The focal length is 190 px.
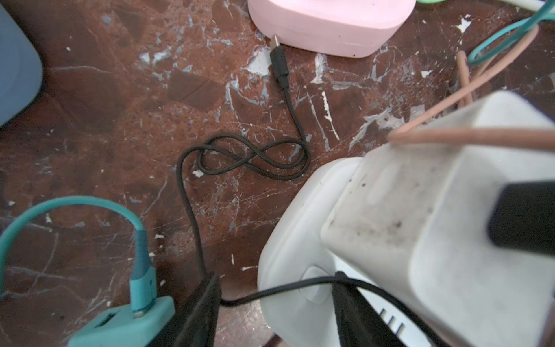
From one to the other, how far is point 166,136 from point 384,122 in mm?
145

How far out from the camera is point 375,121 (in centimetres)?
13.6

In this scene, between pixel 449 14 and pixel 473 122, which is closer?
pixel 473 122

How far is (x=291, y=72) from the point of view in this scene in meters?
0.130

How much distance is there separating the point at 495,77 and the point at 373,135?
11.1 cm

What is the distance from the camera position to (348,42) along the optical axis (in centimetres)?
11.8

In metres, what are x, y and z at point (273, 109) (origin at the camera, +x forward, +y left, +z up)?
(0.128, 0.001, 0.039)

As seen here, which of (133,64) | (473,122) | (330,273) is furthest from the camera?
(133,64)

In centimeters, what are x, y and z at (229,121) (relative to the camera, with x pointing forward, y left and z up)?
(12.4, 3.0, 3.1)

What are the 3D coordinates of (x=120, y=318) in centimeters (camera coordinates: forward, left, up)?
(9.8, 7.9, -6.9)

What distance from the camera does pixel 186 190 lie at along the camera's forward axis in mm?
120

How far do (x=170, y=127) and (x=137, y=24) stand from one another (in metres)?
0.063

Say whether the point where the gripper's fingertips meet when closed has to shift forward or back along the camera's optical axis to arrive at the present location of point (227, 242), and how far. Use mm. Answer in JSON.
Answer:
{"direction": "forward", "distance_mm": 27}

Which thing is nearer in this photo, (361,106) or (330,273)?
(330,273)

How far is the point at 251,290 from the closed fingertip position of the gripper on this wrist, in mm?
37

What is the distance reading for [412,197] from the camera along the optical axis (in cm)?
5.0

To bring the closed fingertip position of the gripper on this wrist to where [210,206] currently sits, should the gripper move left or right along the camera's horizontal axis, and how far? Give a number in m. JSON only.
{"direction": "left", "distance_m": 0.040}

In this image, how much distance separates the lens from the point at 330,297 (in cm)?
9.6

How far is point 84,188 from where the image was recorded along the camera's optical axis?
11.3 centimetres

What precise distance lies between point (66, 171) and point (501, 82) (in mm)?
304

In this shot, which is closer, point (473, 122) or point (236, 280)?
point (473, 122)

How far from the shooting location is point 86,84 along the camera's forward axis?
0.377ft

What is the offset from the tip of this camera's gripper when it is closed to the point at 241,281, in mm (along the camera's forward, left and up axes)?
(27, 21, -13)

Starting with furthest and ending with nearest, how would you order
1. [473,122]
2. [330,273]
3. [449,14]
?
1. [449,14]
2. [330,273]
3. [473,122]

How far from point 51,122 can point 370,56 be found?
0.671 ft

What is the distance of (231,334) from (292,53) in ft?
0.566

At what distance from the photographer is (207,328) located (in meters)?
0.081
